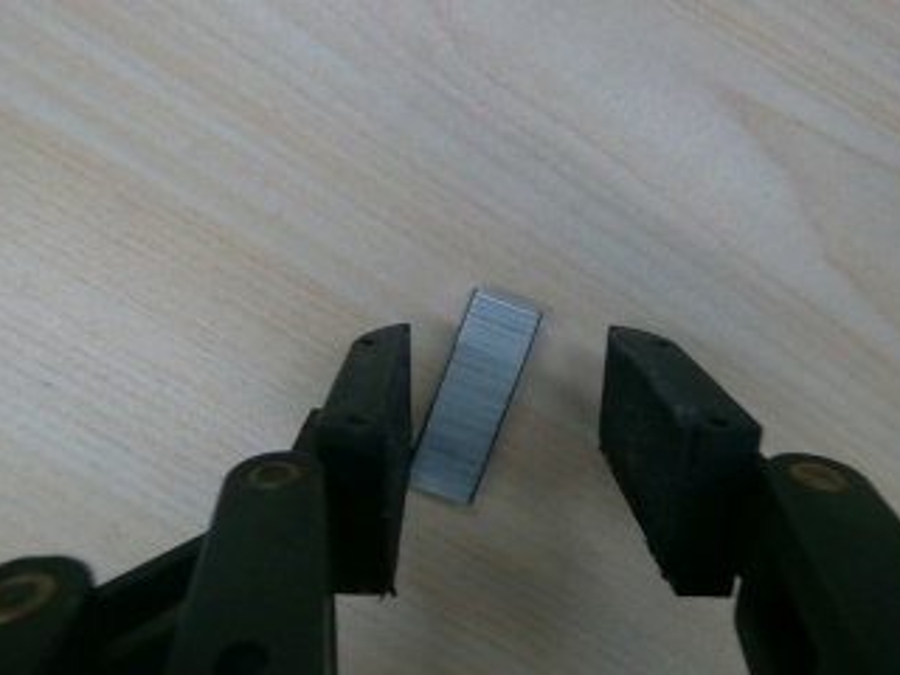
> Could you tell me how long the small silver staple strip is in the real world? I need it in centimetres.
Approx. 3.7 centimeters
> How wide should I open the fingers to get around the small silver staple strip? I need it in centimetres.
Approx. 1.3 centimeters
